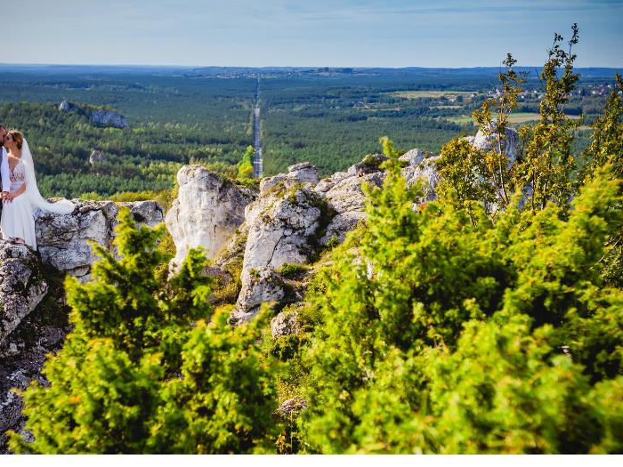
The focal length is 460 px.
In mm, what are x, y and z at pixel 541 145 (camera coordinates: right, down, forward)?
(5672, -2219, 11867)

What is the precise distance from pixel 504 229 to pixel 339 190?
1834 centimetres

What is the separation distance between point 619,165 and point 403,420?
9.15 metres

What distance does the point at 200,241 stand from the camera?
27042 millimetres

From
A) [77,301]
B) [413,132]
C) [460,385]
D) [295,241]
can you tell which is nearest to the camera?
[460,385]

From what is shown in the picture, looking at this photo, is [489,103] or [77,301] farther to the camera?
[489,103]

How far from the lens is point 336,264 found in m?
6.98

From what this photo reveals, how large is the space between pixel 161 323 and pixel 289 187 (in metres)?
18.1

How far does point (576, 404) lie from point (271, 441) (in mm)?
3425

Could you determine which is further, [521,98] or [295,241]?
[295,241]

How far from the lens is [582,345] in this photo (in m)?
5.99

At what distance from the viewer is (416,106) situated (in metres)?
60.2

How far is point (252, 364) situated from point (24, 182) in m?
7.30

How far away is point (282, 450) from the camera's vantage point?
7851 millimetres

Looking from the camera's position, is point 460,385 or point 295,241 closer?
point 460,385

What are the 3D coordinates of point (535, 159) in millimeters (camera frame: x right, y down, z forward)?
(5513, -1863, 11863)

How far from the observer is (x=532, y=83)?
12.5 metres

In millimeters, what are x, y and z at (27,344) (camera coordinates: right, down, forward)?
(-5750, 2252, 8814)

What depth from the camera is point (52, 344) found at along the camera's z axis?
9.21 m

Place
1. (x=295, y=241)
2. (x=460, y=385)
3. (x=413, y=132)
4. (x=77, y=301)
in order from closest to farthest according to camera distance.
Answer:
(x=460, y=385)
(x=77, y=301)
(x=295, y=241)
(x=413, y=132)

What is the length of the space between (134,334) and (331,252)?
14.1m

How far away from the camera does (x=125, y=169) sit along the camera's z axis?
6687 cm

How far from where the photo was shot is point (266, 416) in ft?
19.2
